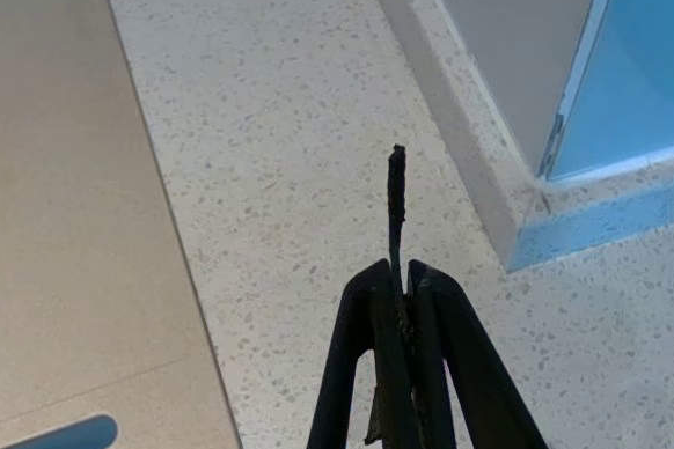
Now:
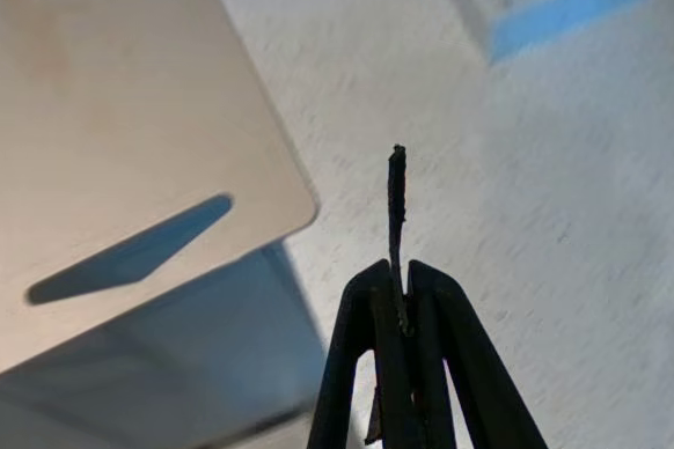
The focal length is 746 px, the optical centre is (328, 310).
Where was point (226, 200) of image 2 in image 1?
[108, 427]
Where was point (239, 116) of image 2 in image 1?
[145, 297]
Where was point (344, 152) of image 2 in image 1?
[289, 374]
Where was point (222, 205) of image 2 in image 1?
[102, 434]
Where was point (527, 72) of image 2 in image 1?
[558, 292]
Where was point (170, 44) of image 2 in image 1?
[67, 177]
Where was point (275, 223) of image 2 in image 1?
out of view
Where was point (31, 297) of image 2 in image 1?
out of view
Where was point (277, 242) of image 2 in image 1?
out of view
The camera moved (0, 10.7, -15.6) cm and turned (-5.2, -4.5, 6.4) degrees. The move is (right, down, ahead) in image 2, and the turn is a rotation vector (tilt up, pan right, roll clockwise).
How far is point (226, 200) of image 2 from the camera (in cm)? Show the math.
Match in image 1: (108, 427)
Lens distortion: small
Corrected for the turn = (108, 427) rotated by (5.2, 4.5, -6.4) degrees = (183, 377)
Parallax in y = 377 - 200 = 177 px
Pixels from centre = 377 - 310 = 67 px
Depth = (focal length × move down - pixels from centre × move ahead) / parallax = (746 × 10.7 - 67 × (-15.6)) / 177 = (7982.2 - (-1045.2)) / 177 = 9027.4 / 177 = 51.0 cm
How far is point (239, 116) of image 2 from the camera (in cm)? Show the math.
Match in image 1: (145, 297)
Lens distortion: small
Corrected for the turn = (145, 297) rotated by (5.2, 4.5, -6.4) degrees = (201, 247)
Parallax in y = 247 - 116 = 131 px
Pixels from centre = 247 - 310 = -63 px
Depth = (focal length × move down - pixels from centre × move ahead) / parallax = (746 × 10.7 - (-63) × (-15.6)) / 131 = (7982.2 - 982.8) / 131 = 6999.4 / 131 = 53.4 cm
